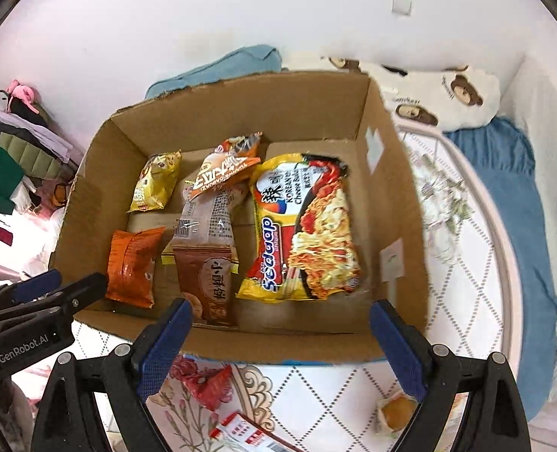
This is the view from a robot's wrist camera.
Operator: camera to pixel 244,266 distance pls
(in millimeters) Number only.
Robot: 240
Operator: Would you say pixel 393,414 or pixel 168,56 is farther from the camera?
Robot: pixel 168,56
Operator: Pixel 360,233 or pixel 389,94: which one is nearer the camera?
Robot: pixel 360,233
Operator: How far apart are pixel 393,414 and pixel 360,233 in real space, point to point (millimeters)? Number only.
Robot: 205
